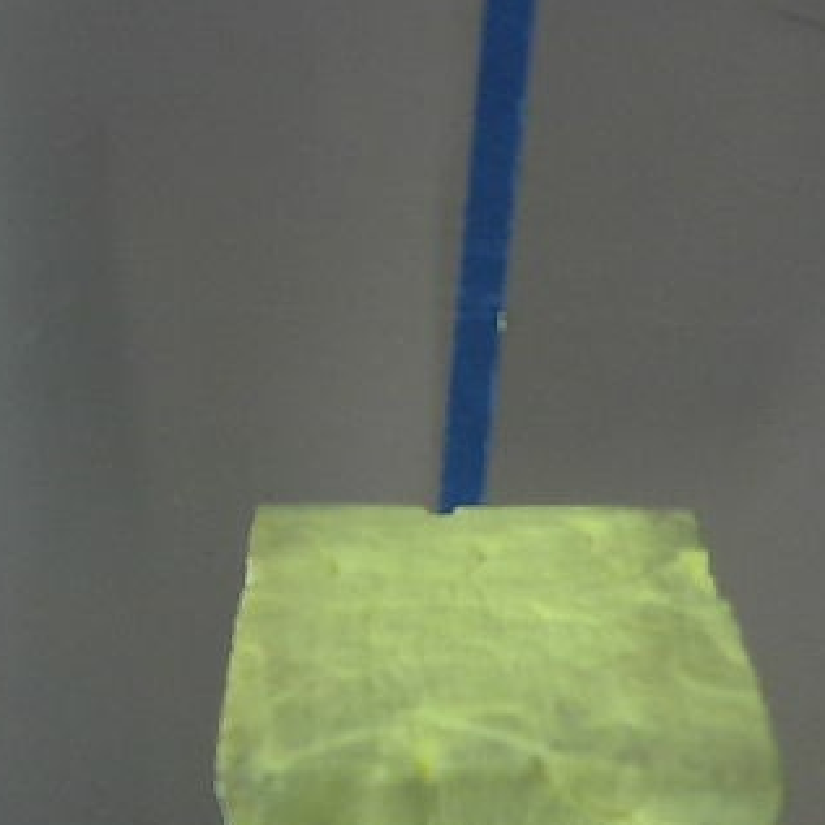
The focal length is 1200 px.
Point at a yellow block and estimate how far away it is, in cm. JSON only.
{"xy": [487, 761], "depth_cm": 12.4}
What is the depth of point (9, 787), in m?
0.282
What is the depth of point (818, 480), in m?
0.268
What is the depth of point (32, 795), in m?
0.283
